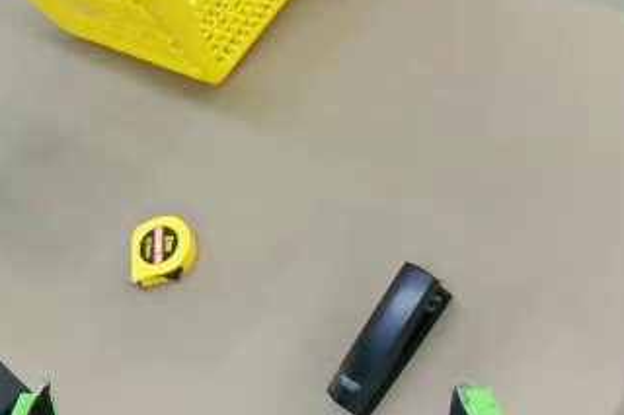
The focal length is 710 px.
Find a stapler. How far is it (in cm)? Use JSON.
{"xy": [416, 299], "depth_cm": 48.9}
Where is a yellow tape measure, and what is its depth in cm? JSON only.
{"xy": [164, 250], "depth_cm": 62.9}
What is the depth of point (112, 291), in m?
0.650
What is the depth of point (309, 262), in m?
0.593
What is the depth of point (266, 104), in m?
0.702
